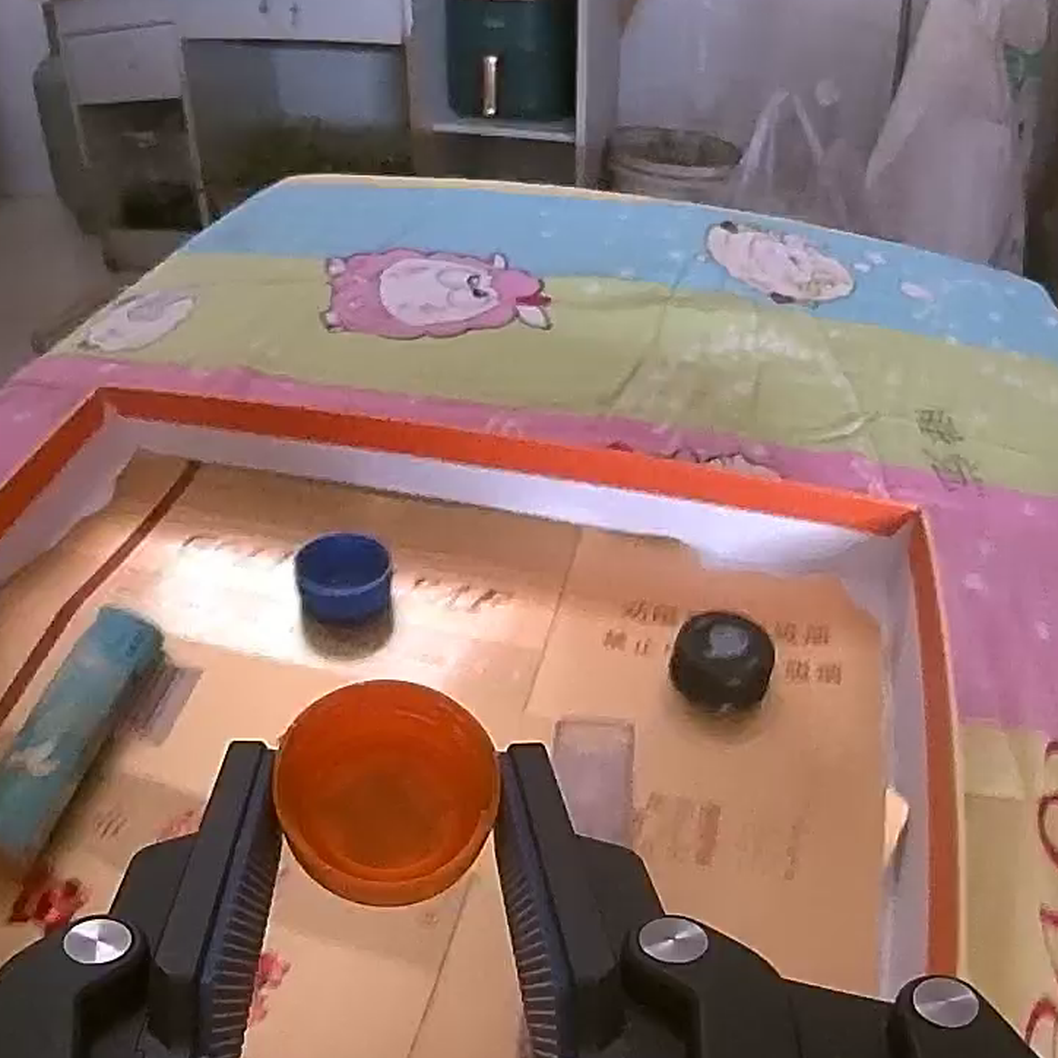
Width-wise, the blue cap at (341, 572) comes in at 2.9 cm.
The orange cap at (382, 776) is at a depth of 11.4 cm.
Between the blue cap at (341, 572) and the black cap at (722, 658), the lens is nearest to the black cap.
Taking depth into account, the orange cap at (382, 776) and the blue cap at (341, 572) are 16.8 cm apart.
